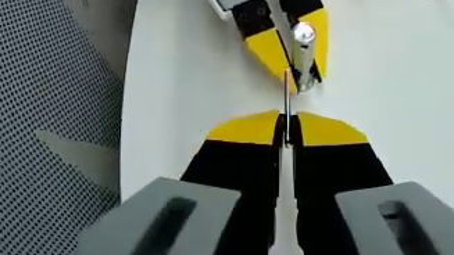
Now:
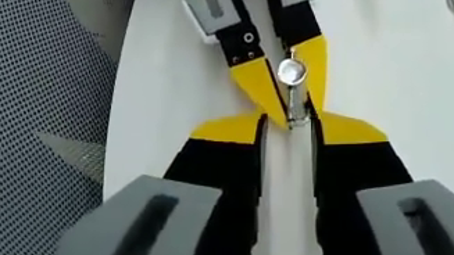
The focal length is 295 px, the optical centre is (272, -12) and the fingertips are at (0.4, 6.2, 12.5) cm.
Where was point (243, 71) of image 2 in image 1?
[257, 40]
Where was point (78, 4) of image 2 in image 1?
[75, 4]
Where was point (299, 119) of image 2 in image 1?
[305, 86]
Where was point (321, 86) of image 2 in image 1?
[324, 56]
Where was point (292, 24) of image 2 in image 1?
out of view
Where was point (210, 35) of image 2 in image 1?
[227, 11]
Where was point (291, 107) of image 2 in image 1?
[303, 72]
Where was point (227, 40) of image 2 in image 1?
[241, 15]
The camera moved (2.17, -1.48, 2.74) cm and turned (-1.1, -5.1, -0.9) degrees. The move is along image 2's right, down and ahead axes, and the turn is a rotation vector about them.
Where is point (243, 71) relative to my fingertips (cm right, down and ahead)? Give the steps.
Match in image 1: (257, 40)
Lens distortion: small
Without the rotation = (257, 40) rotated by (1.1, 5.1, 0.9) degrees = (283, 34)
Parallax in x = 283 - 243 = 40 px
Pixels from centre = 283 - 272 = 11 px
Depth = (focal length * move right - pixels from centre * move ahead) / parallax = (295 * 2.17 - 11 * 2.74) / 40 = (640.15 - 30.14) / 40 = 610.01 / 40 = 15.3 cm
Right of the camera = (x - centre x) * depth / focal length = (243 - 272) * 15.3 / 295 = -1.5 cm
Down from the camera = (y - centre y) * depth / focal length = (71 - (-12)) * 15.3 / 295 = 4.3 cm
From the fingertips = (right, down, depth) - fingertips = (-1.5, 4.3, 15.3) - (0.4, 6.2, 12.5) = (-1.9, -1.9, 2.8) cm
Between the fingers? no
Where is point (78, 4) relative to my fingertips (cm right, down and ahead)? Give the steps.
Match in image 1: (75, 4)
Lens distortion: too large to triangulate
Depth by eye: about 22.7 cm
Right of the camera: about -17.8 cm
Down from the camera: about 1.5 cm
From the fingertips = (right, down, depth) - fingertips = (-17.8, 1.5, 22.7) - (0.4, 6.2, 12.5) = (-18.2, -4.7, 10.2) cm
Between the fingers? no
